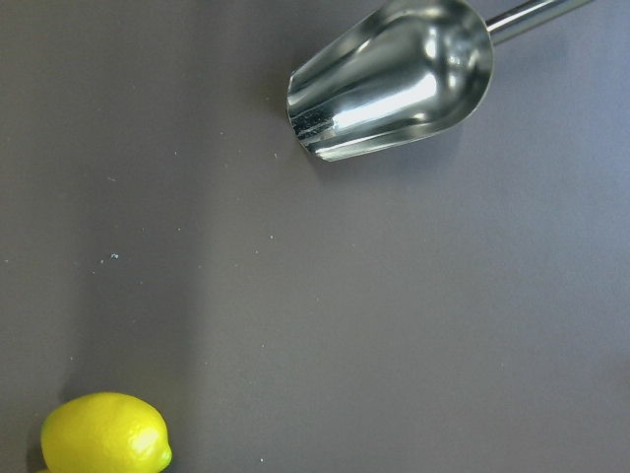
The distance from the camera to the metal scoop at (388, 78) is 12.9 inches.
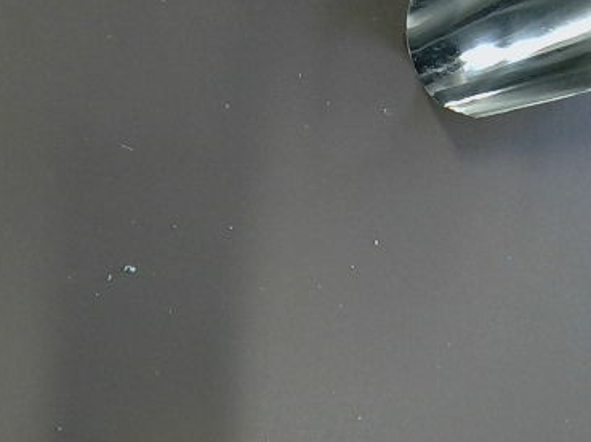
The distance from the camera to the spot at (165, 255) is 14.3 inches.
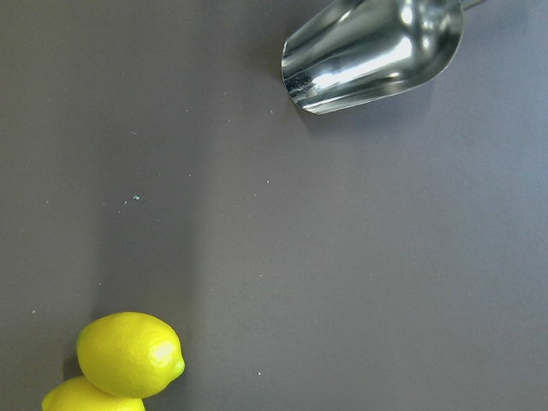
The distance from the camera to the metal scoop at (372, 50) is 13.0 inches.
